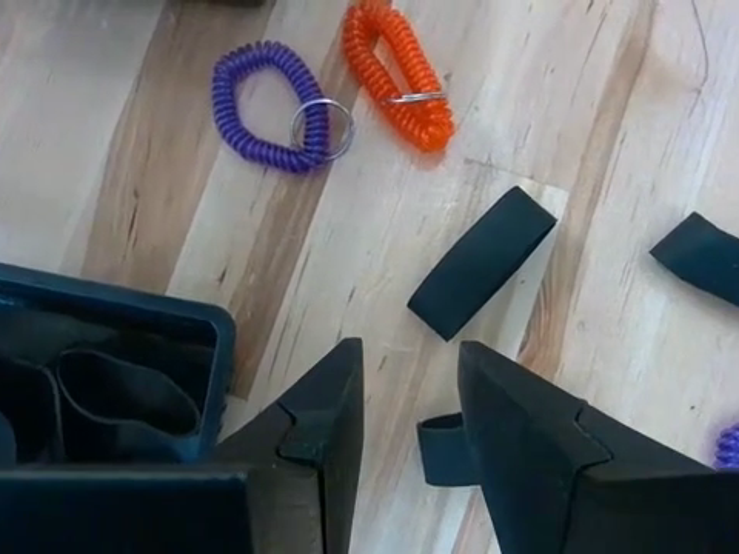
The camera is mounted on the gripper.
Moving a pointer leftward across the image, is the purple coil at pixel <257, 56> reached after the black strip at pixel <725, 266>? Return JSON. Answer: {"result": "yes"}
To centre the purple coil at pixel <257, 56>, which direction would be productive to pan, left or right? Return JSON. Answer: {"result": "left"}
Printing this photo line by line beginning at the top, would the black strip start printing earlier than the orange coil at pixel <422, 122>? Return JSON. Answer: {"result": "no"}
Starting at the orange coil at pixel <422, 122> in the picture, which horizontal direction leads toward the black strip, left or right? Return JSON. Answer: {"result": "right"}
